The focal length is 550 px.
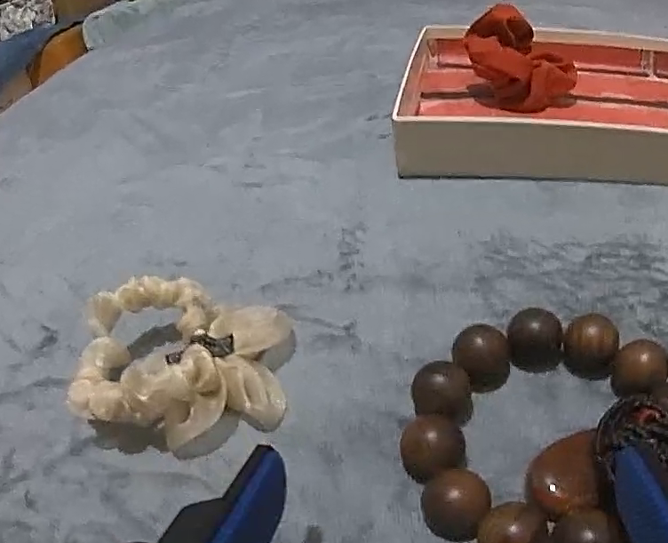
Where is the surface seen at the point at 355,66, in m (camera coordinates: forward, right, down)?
(0.485, 0.014, -0.190)

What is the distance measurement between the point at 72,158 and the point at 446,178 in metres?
0.30

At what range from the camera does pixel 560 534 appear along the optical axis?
0.12 metres

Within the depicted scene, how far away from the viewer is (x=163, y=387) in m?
0.16

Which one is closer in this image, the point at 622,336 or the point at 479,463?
the point at 479,463

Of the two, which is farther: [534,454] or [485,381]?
[485,381]

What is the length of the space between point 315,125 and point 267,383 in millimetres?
235

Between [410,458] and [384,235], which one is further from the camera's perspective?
[384,235]

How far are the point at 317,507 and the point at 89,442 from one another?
0.09m

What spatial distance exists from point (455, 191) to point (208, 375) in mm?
162

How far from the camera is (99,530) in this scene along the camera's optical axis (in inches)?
5.88

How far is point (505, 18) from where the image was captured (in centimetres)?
34.8

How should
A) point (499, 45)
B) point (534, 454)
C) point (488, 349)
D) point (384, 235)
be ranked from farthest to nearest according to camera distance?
point (499, 45)
point (384, 235)
point (488, 349)
point (534, 454)

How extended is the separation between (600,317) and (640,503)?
9.1 centimetres

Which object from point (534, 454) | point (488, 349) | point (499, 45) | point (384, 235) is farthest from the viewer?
point (499, 45)

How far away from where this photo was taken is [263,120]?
0.40 meters

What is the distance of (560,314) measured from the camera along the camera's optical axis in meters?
0.19

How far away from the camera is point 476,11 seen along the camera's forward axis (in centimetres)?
65.0

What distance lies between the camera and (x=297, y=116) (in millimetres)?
394

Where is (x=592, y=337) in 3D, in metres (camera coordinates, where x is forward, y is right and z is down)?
(0.162, 0.083, 0.021)

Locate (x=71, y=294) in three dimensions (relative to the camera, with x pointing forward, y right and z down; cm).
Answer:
(25.3, -13.3, 1.0)

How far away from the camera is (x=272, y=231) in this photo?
26.7cm

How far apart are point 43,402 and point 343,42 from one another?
492 millimetres
